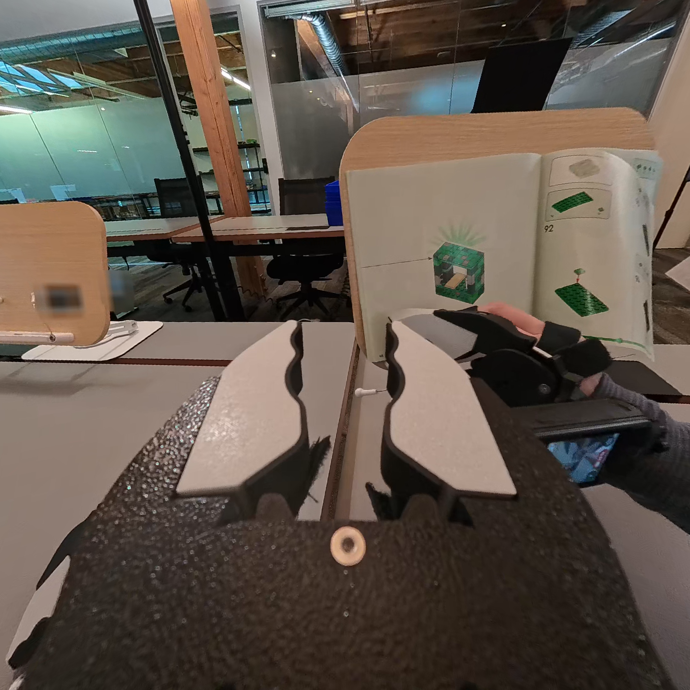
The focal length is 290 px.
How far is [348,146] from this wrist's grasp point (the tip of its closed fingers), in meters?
0.197

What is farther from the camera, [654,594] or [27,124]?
[27,124]

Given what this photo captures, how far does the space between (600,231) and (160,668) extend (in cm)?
37.6

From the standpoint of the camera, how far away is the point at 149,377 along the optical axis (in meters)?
0.508

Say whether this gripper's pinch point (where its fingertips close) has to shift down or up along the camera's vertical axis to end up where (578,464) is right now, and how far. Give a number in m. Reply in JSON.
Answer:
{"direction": "down", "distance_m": 0.065}

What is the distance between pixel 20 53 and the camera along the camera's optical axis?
10.746ft

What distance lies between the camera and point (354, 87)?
3004 mm

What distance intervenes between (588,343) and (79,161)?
5.474 metres

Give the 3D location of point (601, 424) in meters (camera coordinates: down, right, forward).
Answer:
(0.038, 0.121, 0.137)

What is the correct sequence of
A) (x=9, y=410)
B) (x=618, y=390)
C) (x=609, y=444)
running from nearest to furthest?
1. (x=609, y=444)
2. (x=618, y=390)
3. (x=9, y=410)

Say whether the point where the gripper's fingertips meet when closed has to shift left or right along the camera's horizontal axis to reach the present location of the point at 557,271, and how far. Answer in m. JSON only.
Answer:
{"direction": "right", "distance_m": 0.210}

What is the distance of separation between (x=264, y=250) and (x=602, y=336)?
1.755 metres

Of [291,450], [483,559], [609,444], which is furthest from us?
[609,444]

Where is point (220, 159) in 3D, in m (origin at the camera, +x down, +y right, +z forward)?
(-1.450, -0.974, 2.257)

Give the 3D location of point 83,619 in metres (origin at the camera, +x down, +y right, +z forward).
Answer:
(0.042, -0.040, 0.044)

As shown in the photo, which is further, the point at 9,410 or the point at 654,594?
the point at 9,410

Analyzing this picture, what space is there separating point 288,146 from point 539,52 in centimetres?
290.7

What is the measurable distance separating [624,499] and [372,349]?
0.338 meters

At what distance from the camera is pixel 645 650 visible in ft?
0.138

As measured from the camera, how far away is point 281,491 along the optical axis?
7.2 centimetres

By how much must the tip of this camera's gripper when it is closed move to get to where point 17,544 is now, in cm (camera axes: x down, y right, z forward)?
(20.3, -32.0, 13.8)

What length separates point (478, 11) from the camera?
274.1 cm

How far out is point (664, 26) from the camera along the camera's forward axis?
8.473ft

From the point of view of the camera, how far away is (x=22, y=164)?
3755 mm

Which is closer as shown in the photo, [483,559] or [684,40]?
[483,559]

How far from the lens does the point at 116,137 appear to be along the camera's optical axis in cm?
349.6

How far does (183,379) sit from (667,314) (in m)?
3.094
